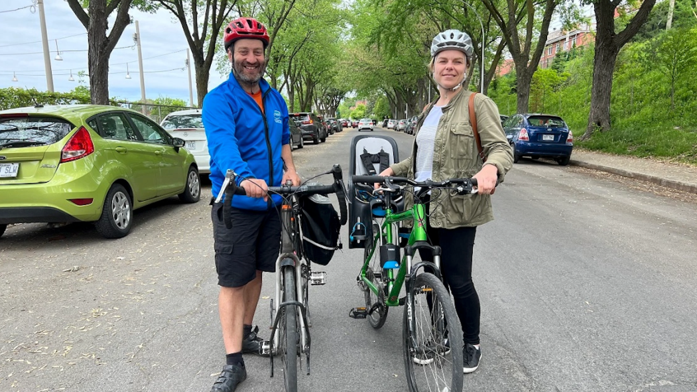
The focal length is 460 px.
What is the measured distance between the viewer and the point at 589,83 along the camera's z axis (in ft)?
95.5

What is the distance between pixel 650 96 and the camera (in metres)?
21.5

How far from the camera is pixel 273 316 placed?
2.57 m

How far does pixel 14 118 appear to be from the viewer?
17.5 feet

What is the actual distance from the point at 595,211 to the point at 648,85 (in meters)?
19.3

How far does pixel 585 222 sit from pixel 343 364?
16.5 ft

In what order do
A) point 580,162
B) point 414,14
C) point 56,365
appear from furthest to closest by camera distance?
point 414,14, point 580,162, point 56,365

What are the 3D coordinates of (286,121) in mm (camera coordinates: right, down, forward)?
(-395, -471, 2938)

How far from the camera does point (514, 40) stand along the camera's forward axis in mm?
20609

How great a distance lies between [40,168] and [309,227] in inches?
160

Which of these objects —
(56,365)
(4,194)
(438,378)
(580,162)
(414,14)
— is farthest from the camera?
(414,14)

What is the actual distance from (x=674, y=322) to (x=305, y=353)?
2833mm

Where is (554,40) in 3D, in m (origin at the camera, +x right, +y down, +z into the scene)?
(33.18, -24.97, 74.50)

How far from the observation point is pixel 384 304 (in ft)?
9.89

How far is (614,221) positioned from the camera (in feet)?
21.9

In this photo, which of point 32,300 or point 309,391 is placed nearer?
point 309,391

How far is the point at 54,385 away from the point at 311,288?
207 centimetres

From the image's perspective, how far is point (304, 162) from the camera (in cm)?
1516

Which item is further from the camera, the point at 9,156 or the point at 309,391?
the point at 9,156

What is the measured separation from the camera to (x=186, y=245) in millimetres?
5621

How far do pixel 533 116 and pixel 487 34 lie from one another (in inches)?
691

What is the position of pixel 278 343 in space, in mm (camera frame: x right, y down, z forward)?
(-365, 776, 2430)

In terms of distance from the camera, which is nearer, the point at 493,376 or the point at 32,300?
the point at 493,376
